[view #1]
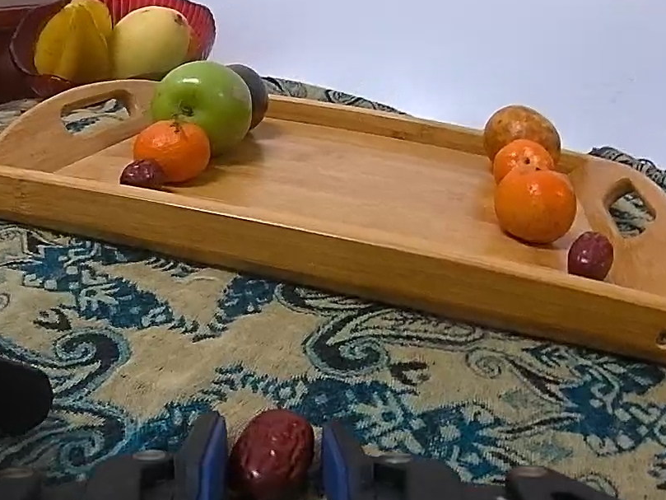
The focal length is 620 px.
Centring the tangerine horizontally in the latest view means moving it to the right.
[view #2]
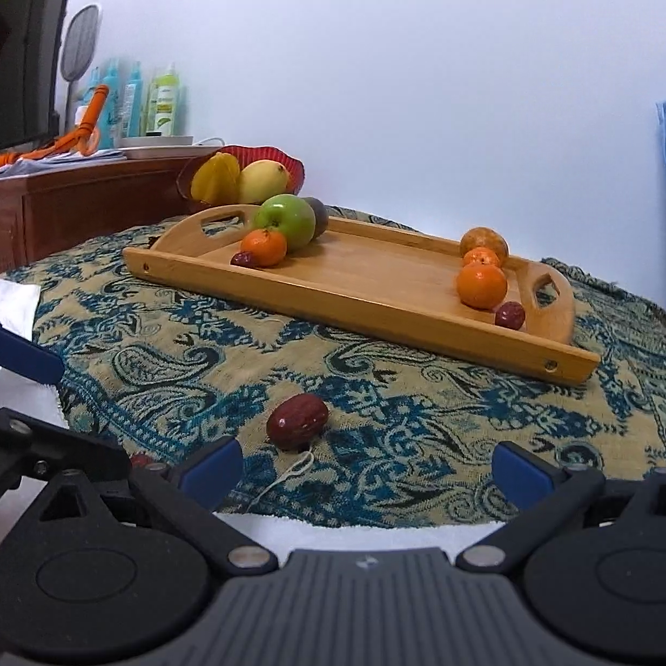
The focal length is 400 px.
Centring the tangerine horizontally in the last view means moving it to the left.
